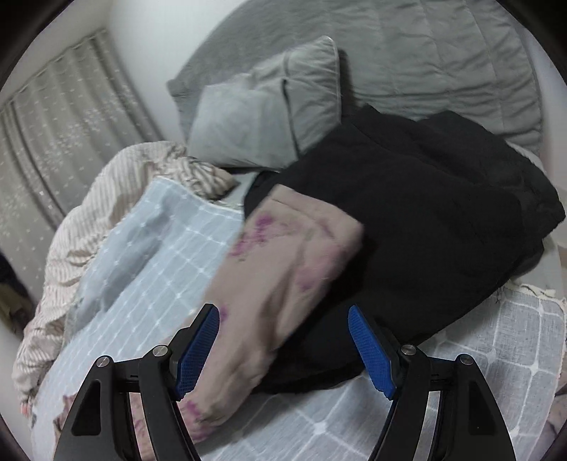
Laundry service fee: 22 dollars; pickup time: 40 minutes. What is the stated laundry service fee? 22 dollars
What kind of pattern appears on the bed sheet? A floral pattern
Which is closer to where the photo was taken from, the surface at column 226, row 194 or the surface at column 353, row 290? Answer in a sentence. The nearer one is the surface at column 353, row 290.
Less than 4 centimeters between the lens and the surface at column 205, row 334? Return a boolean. false
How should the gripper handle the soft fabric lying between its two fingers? It should pinch a fold of the fabric gently and lift it slowly to avoid snagging or dragging other bedding.
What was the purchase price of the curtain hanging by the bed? The photo does not show what the curtain cost, so I cannot tell.
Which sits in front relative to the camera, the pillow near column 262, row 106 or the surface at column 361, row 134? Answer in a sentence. That would be the surface at column 361, row 134.
